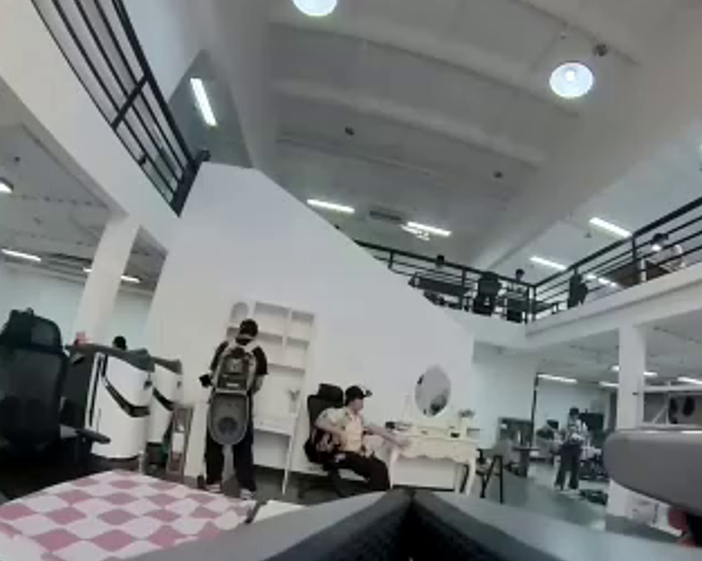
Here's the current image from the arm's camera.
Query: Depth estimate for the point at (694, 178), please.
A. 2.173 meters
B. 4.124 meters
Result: B.
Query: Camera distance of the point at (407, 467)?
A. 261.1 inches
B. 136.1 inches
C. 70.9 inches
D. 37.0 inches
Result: B.
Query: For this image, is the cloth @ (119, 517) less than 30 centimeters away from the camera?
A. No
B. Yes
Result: A.
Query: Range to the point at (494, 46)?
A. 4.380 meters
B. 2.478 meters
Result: A.
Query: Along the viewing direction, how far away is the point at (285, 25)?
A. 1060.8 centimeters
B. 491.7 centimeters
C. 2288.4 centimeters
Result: B.
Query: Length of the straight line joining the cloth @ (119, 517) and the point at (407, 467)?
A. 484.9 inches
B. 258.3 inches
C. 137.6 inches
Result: C.
